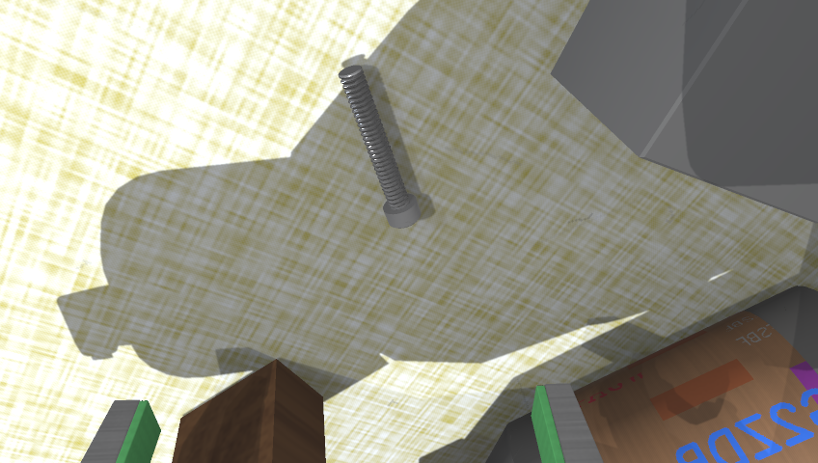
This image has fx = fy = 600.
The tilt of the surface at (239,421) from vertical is 0°.
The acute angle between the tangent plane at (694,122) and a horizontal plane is 0°.
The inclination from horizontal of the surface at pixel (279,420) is 90°.
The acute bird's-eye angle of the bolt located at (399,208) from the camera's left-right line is 73°.
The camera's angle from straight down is 34°.
